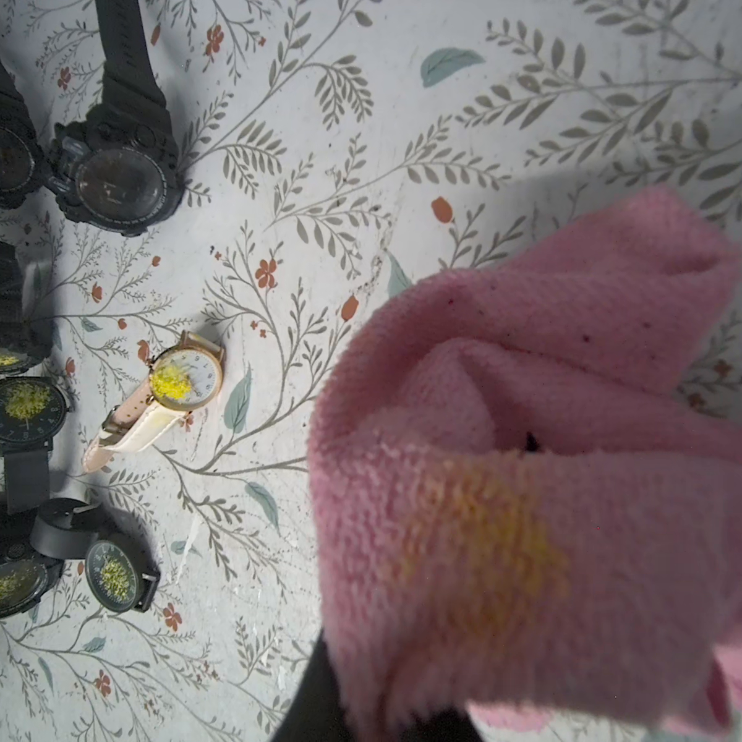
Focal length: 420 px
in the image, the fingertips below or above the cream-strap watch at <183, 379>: below
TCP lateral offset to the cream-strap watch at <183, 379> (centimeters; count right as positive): -9.3
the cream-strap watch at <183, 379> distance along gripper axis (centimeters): 10.8
